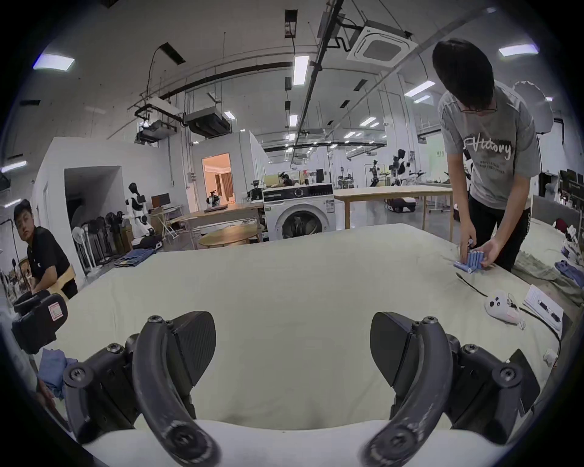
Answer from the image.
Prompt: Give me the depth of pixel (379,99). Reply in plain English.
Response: 5.37 metres from the camera.

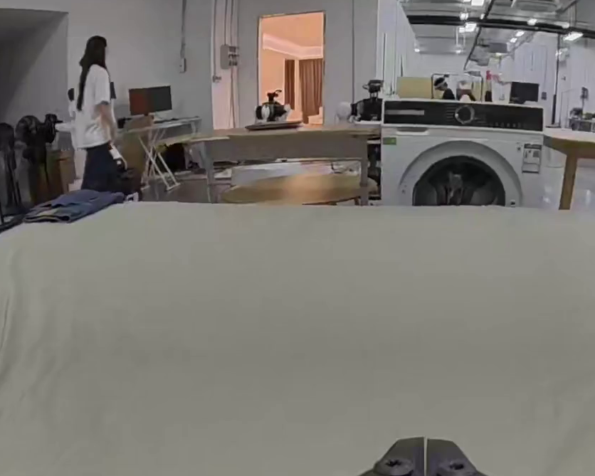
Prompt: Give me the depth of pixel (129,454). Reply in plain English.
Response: 0.29 metres from the camera.

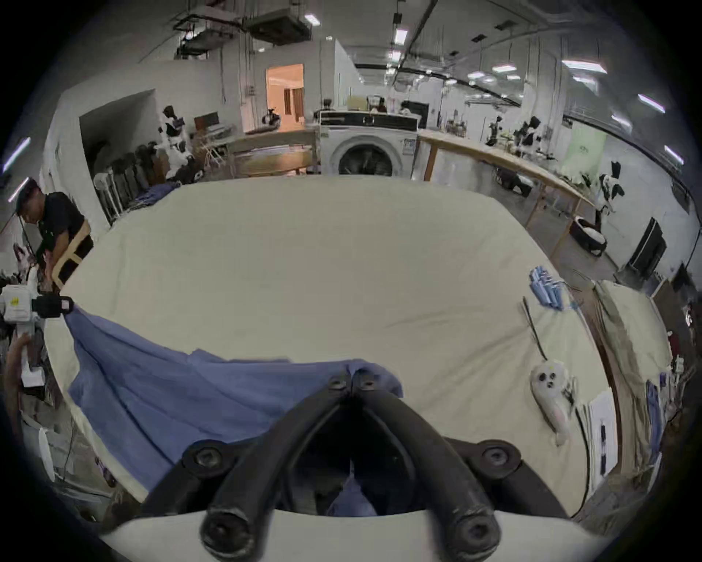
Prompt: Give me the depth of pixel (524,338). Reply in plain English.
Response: 0.29 metres from the camera.

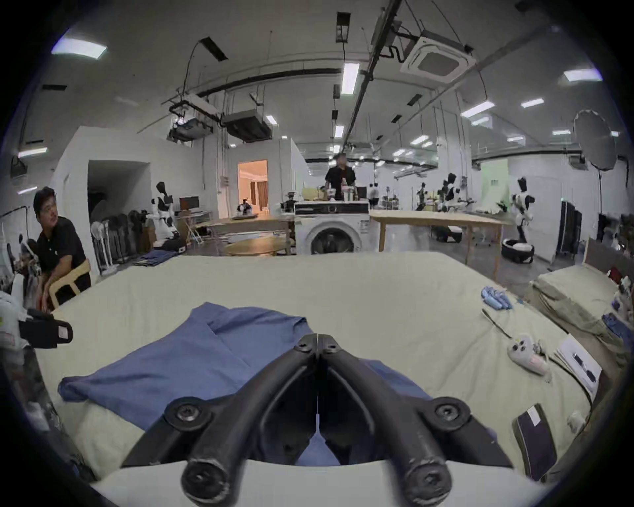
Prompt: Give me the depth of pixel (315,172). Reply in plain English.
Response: 7.70 metres from the camera.

